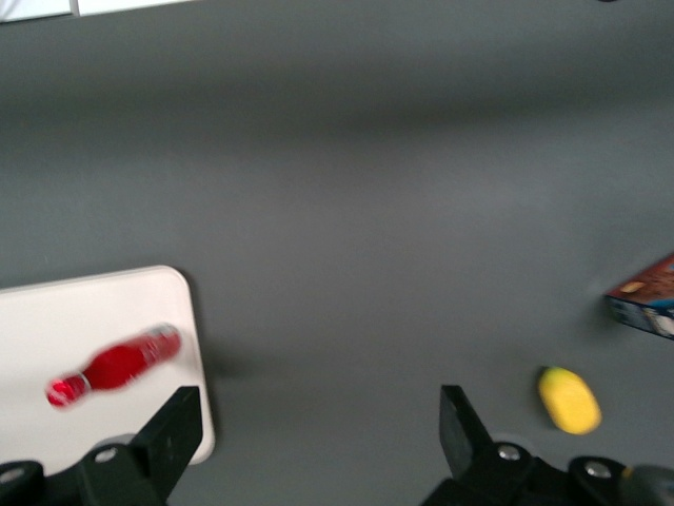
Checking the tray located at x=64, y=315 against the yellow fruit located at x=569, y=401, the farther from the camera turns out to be the tray.
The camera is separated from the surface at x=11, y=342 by 56.2 cm.
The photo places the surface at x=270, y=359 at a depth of 54.5 cm.
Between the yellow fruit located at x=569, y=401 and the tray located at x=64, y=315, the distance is 66.6 cm.
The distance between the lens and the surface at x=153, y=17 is 53.8 cm.
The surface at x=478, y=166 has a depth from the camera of 52.2 cm.
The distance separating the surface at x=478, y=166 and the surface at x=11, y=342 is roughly 68.2 cm.
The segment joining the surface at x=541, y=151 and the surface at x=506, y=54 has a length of 13.2 cm.
